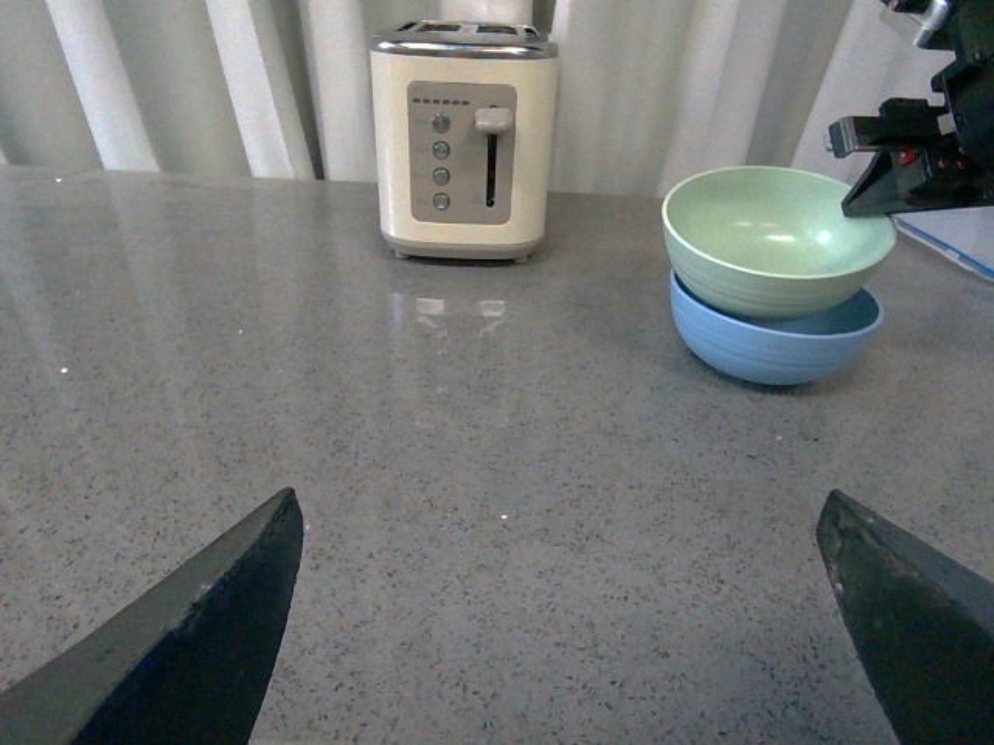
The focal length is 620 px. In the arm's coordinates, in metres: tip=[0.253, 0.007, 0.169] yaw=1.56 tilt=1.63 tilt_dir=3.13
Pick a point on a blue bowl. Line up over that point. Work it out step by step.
Blue bowl: at (771, 353)
Going straight down, the gripper lands: below the picture
Error right in the picture ≈ 0.155 m
Error up in the picture ≈ 0.250 m
Picture right, in the arm's axes = (cos(yaw), sin(yaw)) = (cos(1.56), sin(1.56)) = (0.011, 1.000)
Picture up, in the arm's axes = (-sin(yaw), cos(yaw)) = (-1.000, 0.011)
Move = error right * picture right + error up * picture up = 0.155 * (0.011, 1.000) + 0.250 * (-1.000, 0.011) = (-0.248, 0.158) m
Target = tip + move = (0.253, 0.007) + (-0.248, 0.158) = (0.005, 0.165) m
Distance to move = sqrt((-0.248)^2 + 0.158^2) = 0.294 m
Lined up already (within 0.02 m)? 0.294 >= 0.02, so no
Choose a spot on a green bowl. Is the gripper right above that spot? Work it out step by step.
Green bowl: at (764, 244)
Going straight down, the gripper lands: below the picture
Error right in the picture ≈ 0.190 m
Error up in the picture ≈ 0.368 m
Picture right, in the arm's axes = (cos(yaw), sin(yaw)) = (cos(1.56), sin(1.56)) = (0.011, 1.000)
Picture up, in the arm's axes = (-sin(yaw), cos(yaw)) = (-1.000, 0.011)
Move = error right * picture right + error up * picture up = 0.190 * (0.011, 1.000) + 0.368 * (-1.000, 0.011) = (-0.366, 0.194) m
Target = tip + move = (0.253, 0.007) + (-0.366, 0.194) = (-0.113, 0.201) m
Distance to move = sqrt((-0.366)^2 + 0.194^2) = 0.414 m
Lined up (within 0.02 m)? 0.414 >= 0.02, so no
